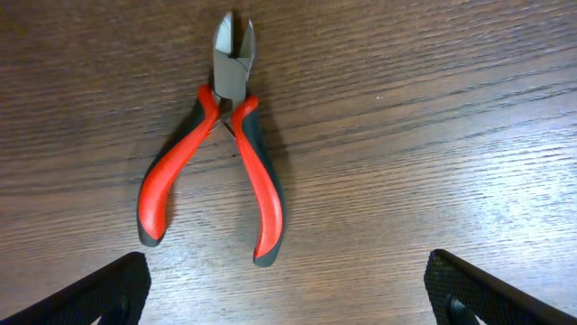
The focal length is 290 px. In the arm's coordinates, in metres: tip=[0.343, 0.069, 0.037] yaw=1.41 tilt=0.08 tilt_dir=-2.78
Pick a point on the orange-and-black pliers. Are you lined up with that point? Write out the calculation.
Orange-and-black pliers: at (231, 62)
Going straight down, the gripper lands at: (291, 196)
Gap right in the image: about -0.022 m
Gap up in the image: about 0.060 m
Image right, in the arm's axes = (cos(yaw), sin(yaw)) = (cos(1.41), sin(1.41)) = (0.160, 0.987)
Image up, in the arm's axes = (-sin(yaw), cos(yaw)) = (-0.987, 0.160)
Move = gap right * image right + gap up * image up = -0.022 * (0.160, 0.987) + 0.060 * (-0.987, 0.160) = (-0.063, -0.012) m
Goal = tip + move = (0.343, 0.069) + (-0.063, -0.012) = (0.280, 0.057) m
Length of the move = sqrt((-0.063)^2 + (-0.012)^2) = 0.064 m
Lined up (within 0.02 m)? 0.064 >= 0.02, so no
